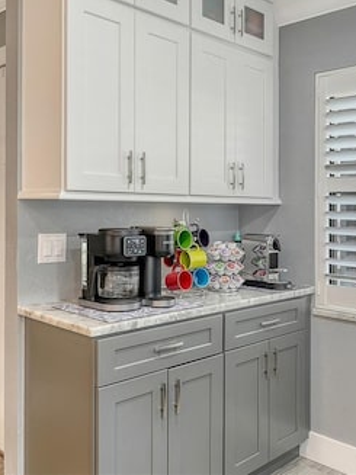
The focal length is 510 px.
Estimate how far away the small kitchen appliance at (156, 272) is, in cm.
218.9
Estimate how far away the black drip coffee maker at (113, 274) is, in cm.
212.5
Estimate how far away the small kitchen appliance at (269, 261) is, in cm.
285.2
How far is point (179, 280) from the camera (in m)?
2.49
